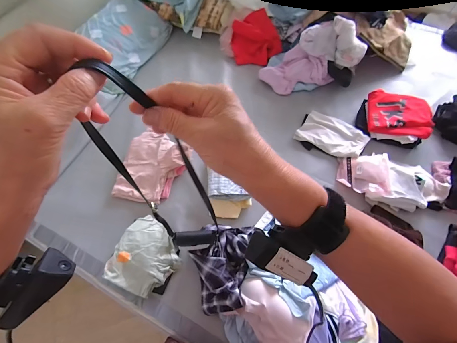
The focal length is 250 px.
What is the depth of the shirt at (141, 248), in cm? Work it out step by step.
Endpoints: (163, 225), (118, 286)
Actual span ~ 25.1 cm
Apparent span = sqrt((163 - 118)**2 + (286 - 225)**2) = 76 px
Depth = focal length * actual span / apparent span = 250 * 25.1 / 76 = 82.6 cm
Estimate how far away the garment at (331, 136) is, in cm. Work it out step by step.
Endpoints: (302, 123), (363, 149)
Actual span ~ 26.9 cm
Apparent span = sqrt((363 - 302)**2 + (149 - 123)**2) = 66 px
Depth = focal length * actual span / apparent span = 250 * 26.9 / 66 = 101.9 cm
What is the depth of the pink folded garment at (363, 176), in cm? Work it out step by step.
Endpoints: (336, 175), (389, 175)
Actual span ~ 19.8 cm
Apparent span = 389 - 336 = 53 px
Depth = focal length * actual span / apparent span = 250 * 19.8 / 53 = 93.4 cm
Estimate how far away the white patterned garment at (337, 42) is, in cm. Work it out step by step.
Endpoints: (302, 31), (364, 55)
Actual span ~ 28.0 cm
Apparent span = sqrt((364 - 302)**2 + (55 - 31)**2) = 66 px
Depth = focal length * actual span / apparent span = 250 * 28.0 / 66 = 106.1 cm
